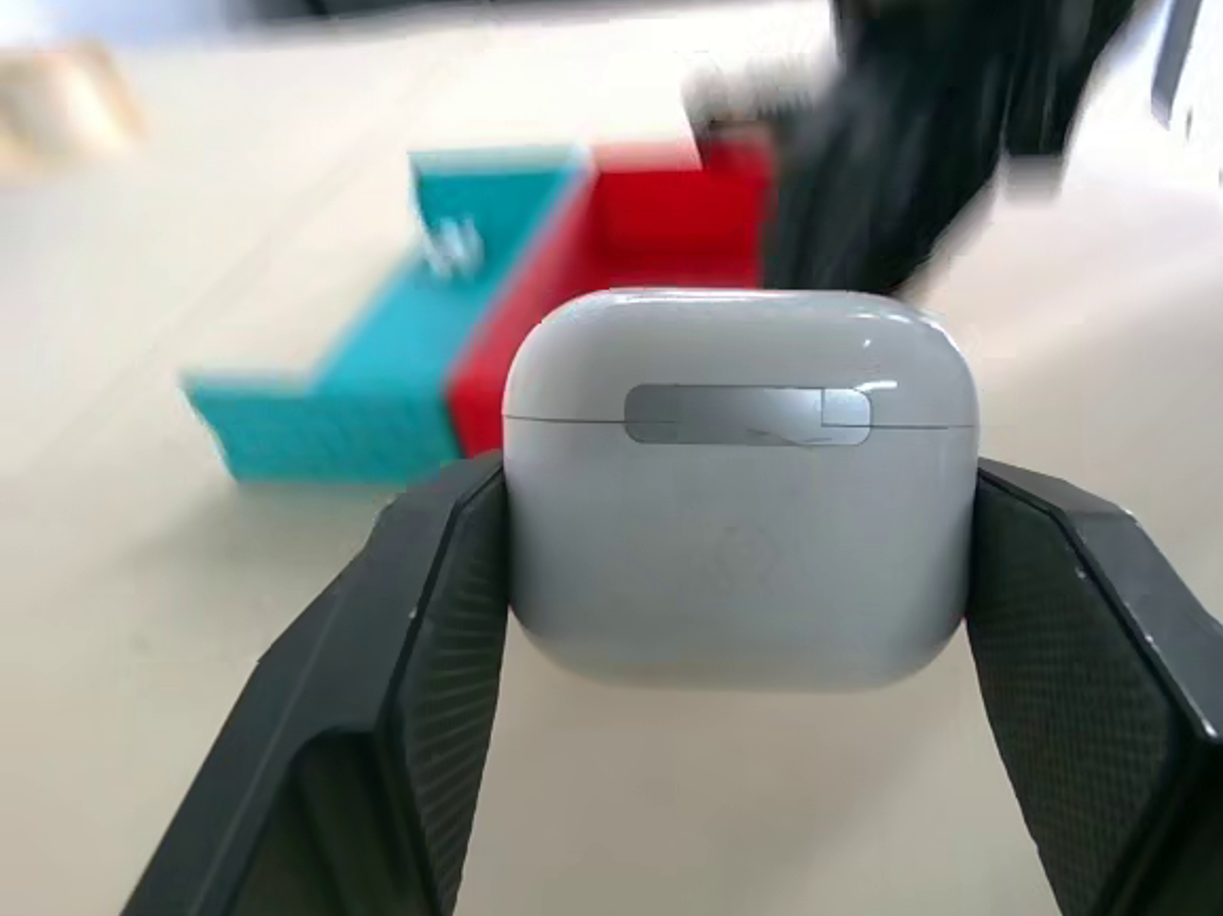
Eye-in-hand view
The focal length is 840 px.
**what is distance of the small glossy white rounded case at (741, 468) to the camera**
9 cm

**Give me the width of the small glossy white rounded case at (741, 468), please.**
5 cm

